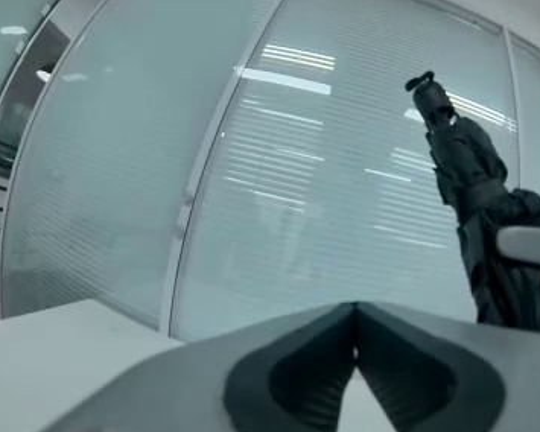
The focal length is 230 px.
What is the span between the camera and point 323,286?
0.669 meters

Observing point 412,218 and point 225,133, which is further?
point 225,133

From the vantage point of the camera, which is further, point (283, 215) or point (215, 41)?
point (215, 41)

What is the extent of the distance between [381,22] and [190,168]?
3.286ft

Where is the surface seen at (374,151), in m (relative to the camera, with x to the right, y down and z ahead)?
(0.339, -0.215, 0.680)

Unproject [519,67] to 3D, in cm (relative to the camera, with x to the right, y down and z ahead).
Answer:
(123.5, -78.2, 57.7)

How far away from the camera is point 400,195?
65.2cm

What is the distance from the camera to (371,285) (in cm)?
64.4

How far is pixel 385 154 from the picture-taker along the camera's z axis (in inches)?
26.49

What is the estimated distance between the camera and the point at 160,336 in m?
0.671

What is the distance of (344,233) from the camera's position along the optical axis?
26.48 inches

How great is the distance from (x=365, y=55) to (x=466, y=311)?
104.9cm

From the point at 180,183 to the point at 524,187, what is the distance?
1.315m

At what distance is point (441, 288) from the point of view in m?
0.601

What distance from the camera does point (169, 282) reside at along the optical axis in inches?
28.72

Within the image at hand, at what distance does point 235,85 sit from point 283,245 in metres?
0.584

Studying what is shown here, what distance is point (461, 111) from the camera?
2.077ft

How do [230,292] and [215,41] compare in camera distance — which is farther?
[215,41]

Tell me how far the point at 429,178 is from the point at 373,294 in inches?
17.16

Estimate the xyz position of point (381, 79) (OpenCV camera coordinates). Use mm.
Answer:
(391, -518, 700)

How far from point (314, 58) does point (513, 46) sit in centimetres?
119.4
